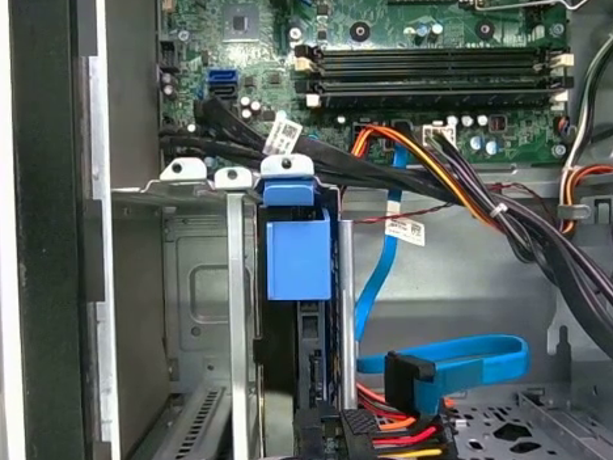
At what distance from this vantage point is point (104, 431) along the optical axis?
0.16 m

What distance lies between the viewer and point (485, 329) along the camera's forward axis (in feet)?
1.10

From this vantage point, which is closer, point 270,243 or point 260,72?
point 270,243

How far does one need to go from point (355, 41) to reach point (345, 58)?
0.59 inches

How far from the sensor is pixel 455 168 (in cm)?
26.7

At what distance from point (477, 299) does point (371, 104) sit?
142 millimetres

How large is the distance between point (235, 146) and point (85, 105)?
0.10 metres

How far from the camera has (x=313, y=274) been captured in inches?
6.81

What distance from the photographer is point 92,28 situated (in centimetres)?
16.0

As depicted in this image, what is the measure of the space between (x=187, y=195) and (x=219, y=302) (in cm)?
13.2

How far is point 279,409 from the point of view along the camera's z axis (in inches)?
7.03

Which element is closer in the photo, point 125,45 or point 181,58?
point 125,45

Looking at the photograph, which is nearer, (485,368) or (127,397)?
(485,368)

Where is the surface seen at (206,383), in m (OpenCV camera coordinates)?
(-0.063, 0.096, 0.322)

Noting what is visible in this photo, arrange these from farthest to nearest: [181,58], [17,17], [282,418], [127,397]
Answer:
[181,58] → [127,397] → [282,418] → [17,17]

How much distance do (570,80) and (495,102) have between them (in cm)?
4.2

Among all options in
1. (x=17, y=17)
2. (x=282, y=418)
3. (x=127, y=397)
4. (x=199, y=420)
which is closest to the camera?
(x=17, y=17)

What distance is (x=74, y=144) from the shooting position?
15.5 centimetres

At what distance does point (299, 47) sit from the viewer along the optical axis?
0.30 m

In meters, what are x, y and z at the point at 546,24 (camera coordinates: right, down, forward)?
(0.145, -0.124, 0.314)

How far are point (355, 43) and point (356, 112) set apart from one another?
0.04 meters

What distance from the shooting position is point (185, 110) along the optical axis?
30.8 cm

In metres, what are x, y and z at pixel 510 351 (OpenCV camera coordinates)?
(0.078, 0.047, 0.199)
